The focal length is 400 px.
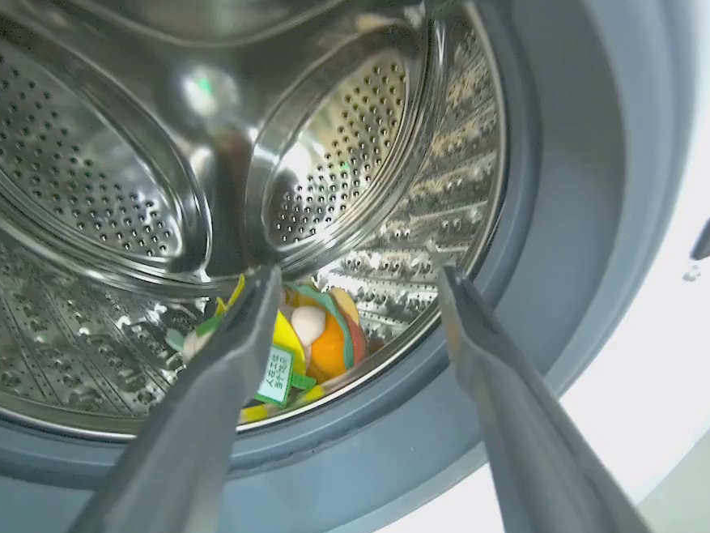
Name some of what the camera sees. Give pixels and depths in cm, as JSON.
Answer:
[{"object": "washer", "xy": [662, 314], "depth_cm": 19.1}]

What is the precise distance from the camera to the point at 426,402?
0.836 ft

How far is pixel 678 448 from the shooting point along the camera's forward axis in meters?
0.280

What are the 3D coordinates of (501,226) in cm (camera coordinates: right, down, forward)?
(8.2, -2.2, 22.0)

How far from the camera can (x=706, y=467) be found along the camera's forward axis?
521 mm

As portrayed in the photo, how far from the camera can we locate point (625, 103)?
11.3 cm

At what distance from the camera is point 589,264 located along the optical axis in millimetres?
168

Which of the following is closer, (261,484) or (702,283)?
(702,283)

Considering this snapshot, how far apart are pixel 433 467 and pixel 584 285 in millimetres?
131

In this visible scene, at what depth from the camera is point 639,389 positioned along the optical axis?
0.759 ft

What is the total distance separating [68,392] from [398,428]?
0.700ft

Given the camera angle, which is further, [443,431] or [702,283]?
[443,431]

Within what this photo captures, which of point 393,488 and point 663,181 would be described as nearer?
point 663,181

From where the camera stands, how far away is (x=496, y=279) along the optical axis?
0.229 meters

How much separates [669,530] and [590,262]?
53.8 centimetres

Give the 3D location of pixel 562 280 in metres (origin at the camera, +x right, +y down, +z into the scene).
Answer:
(0.099, 0.007, 0.185)

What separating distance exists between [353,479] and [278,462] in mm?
53

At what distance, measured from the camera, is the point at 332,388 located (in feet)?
0.983
